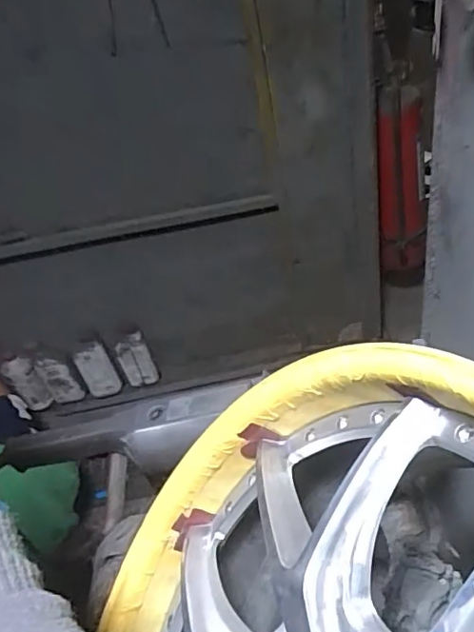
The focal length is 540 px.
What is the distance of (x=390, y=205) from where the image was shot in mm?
1514

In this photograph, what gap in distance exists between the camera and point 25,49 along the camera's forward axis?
47.69 inches

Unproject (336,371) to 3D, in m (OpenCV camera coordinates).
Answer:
(0.077, 0.043, 0.394)

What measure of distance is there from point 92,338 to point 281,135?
0.753m

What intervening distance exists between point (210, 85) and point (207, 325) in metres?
0.645

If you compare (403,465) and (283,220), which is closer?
(403,465)

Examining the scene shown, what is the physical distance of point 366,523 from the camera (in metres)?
0.346

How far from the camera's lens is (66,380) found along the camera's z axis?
162.8 cm

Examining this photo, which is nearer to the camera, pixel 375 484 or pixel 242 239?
pixel 375 484

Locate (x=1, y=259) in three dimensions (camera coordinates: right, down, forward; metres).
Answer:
(-0.549, -0.129, 1.427)

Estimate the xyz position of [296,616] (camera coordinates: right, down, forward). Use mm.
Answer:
(40, 199, 340)

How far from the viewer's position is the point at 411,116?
1.376 meters

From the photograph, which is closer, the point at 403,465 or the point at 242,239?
the point at 403,465

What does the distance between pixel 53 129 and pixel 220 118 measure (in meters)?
0.366

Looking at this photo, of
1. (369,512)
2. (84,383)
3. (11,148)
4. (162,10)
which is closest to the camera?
(369,512)

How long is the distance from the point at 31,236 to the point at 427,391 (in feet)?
4.094

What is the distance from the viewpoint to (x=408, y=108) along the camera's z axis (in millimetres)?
1367

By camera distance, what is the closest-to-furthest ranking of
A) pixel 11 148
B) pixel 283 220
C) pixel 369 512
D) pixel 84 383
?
1. pixel 369 512
2. pixel 11 148
3. pixel 283 220
4. pixel 84 383

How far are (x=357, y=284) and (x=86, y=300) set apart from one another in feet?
2.417

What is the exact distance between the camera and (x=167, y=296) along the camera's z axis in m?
1.550

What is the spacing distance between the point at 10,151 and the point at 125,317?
0.483 metres

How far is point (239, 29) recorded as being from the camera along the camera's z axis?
1.161 m

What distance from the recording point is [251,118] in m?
1.283
